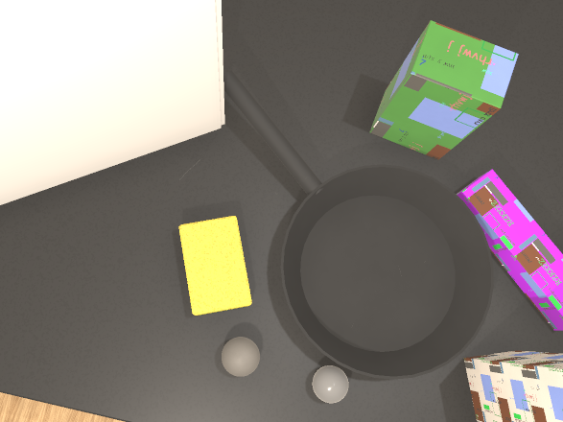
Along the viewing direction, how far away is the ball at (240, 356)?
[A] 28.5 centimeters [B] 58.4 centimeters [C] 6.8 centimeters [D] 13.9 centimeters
[B]
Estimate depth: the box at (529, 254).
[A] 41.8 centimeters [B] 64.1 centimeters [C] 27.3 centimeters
[B]
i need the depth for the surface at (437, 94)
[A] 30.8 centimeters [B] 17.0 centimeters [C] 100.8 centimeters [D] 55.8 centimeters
[D]
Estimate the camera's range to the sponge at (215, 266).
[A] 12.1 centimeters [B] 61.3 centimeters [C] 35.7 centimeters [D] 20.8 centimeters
[B]
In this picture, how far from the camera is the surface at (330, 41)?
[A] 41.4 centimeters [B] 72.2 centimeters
[B]
